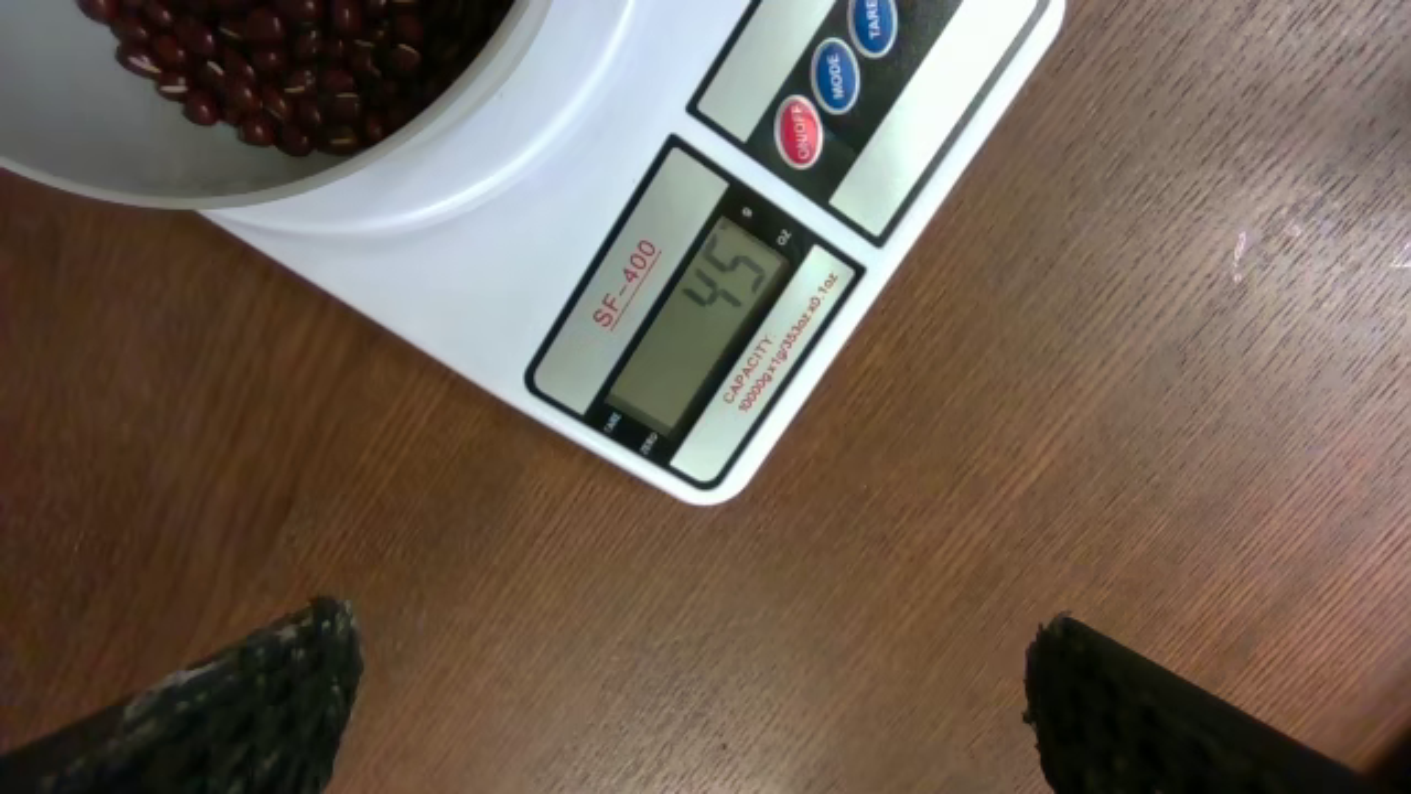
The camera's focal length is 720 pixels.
Q: Where is the display located with respect to the camera? Answer as x, y, z in meters, with axes x forward, y left, z up.
A: [0.169, -0.007, 0.031]
